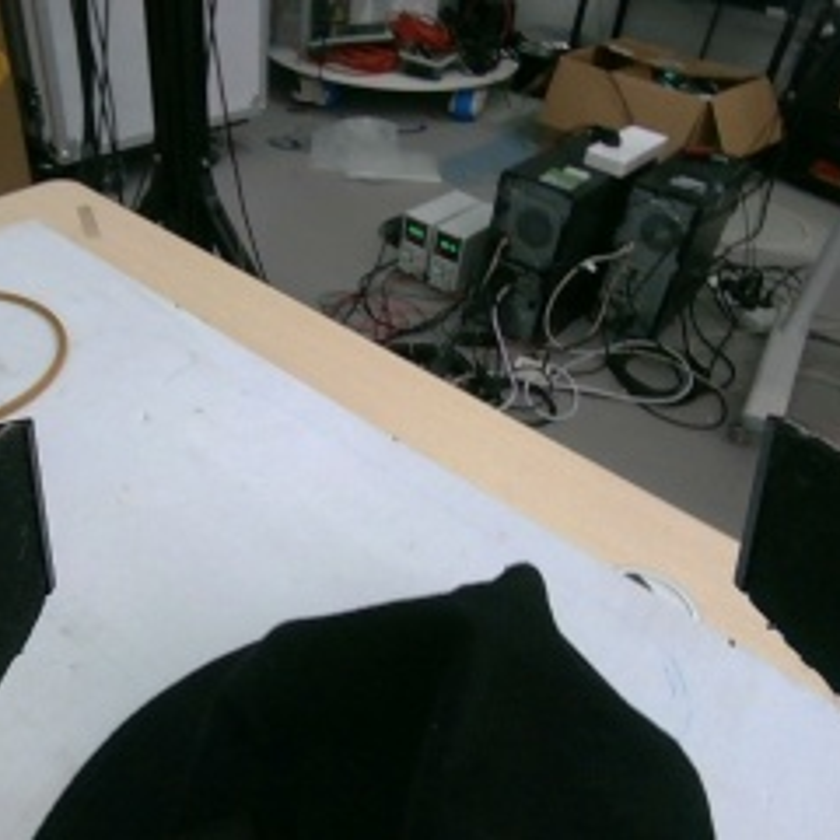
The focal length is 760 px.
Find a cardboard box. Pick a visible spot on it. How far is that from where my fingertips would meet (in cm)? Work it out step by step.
Where the fingertips would meet: at (372, 463), depth ≈ 11.2 cm
Cardboard box: at (624, 85), depth ≈ 229.2 cm
Forward = object depth − fingertip depth = 229.2 − 11.2 = 218.0 cm
Right of the fingertips ≈ 93.9 cm
Down from the fingertips ≈ -101.5 cm
Straight-line distance = √(forward² + right² + down²) = √(218.0² + 93.9² + (-101.5)²) = 258.2 cm
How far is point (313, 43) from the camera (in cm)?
282.6
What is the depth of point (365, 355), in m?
0.539
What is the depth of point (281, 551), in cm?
38.5
